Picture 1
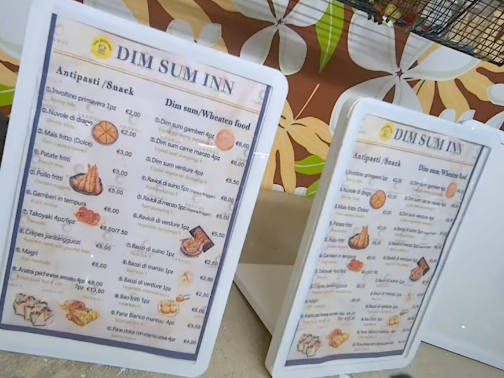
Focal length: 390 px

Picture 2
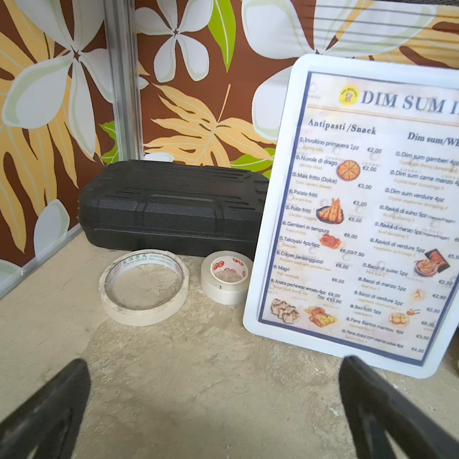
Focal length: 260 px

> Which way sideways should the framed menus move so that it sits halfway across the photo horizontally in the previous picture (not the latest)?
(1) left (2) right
(2)
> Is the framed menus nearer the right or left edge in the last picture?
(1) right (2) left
(1)
